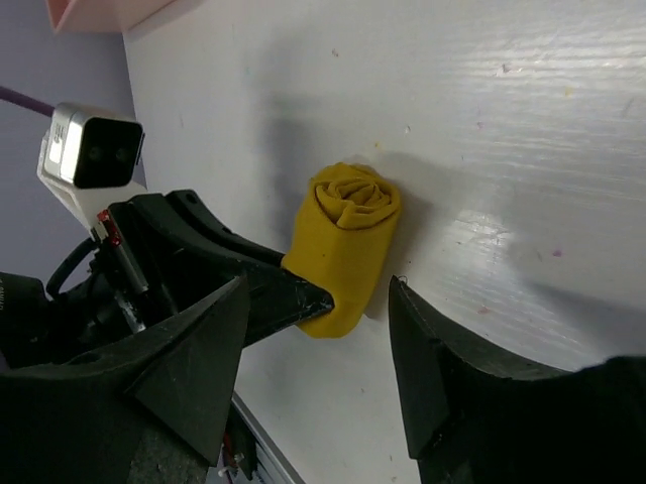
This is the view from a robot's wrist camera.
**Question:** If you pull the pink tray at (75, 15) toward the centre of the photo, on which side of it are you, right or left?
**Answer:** right

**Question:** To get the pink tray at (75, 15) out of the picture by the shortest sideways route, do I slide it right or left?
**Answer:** left

